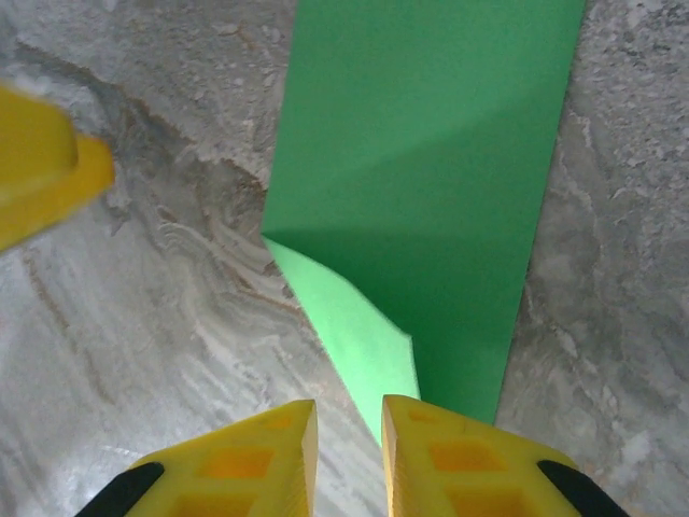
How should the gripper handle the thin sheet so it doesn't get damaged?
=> Pinch it gently by the raised, folded corner and lift slowly so it doesn't tear or crease further.
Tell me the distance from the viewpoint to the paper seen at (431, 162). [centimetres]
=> 13.6
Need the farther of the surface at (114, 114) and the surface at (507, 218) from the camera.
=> surface at (114, 114)
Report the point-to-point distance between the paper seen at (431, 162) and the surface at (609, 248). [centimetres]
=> 5.7
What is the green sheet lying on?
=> It is lying on a grey, marble-patterned surface.
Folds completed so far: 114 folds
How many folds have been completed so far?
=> So far, 114 folds have been completed.
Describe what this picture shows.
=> A green sheet of paper with one corner folded over lies on a grey marbled surface, with yellow gripper fingers at the bottom edge and another yellow object at the left.
